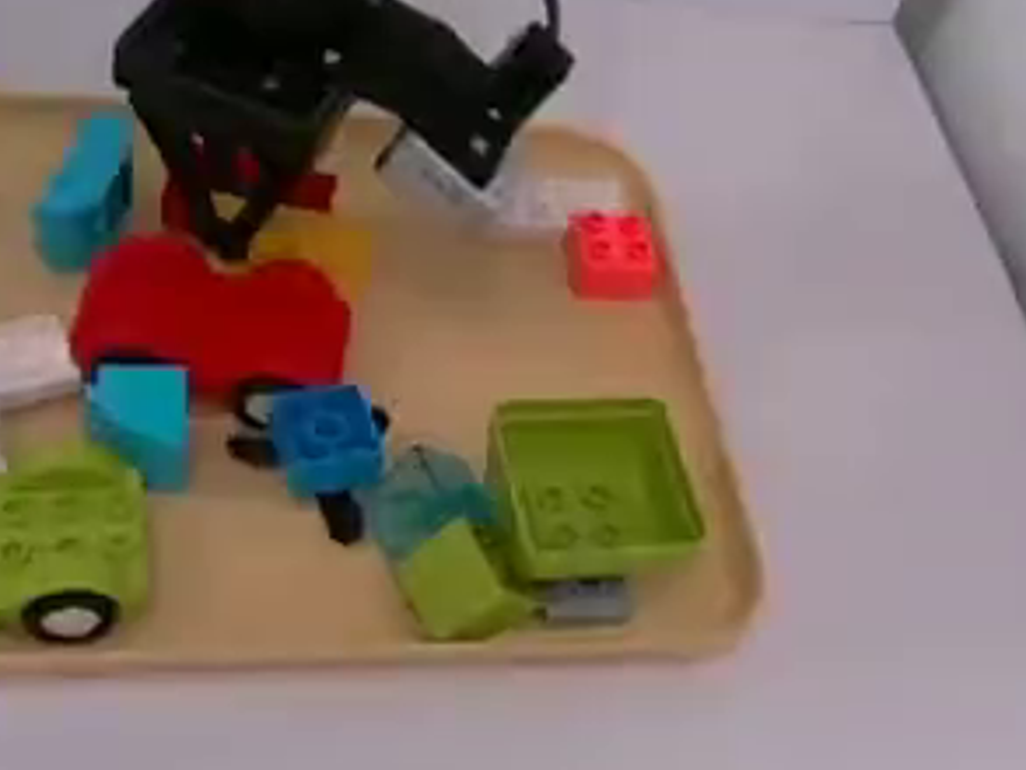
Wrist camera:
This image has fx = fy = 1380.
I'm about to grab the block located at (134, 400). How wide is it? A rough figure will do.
About 3 centimetres
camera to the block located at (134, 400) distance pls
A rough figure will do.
About 46 centimetres
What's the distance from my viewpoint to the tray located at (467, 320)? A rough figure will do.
About 55 centimetres
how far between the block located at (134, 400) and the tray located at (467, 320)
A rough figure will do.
About 15 centimetres
